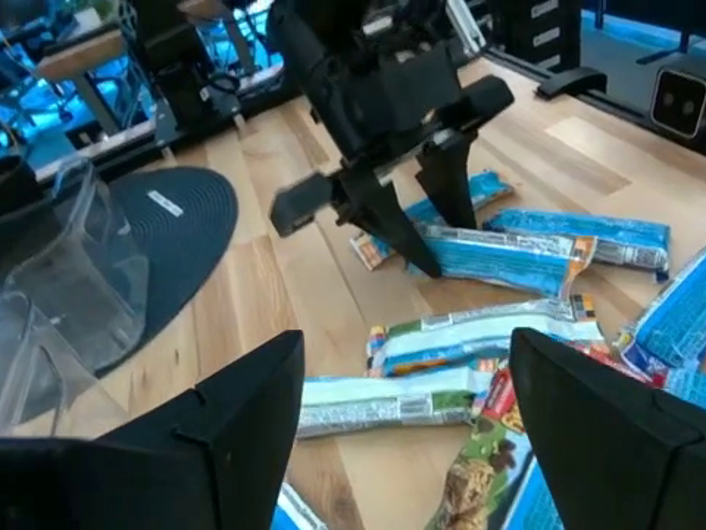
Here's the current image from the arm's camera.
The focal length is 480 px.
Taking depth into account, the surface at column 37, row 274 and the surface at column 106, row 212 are 10 centimetres apart.
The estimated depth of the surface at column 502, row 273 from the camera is 30 centimetres.
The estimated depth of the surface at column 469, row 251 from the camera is 31 centimetres.
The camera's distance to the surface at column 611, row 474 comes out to 7 centimetres.
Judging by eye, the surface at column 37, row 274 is 31 centimetres from the camera.
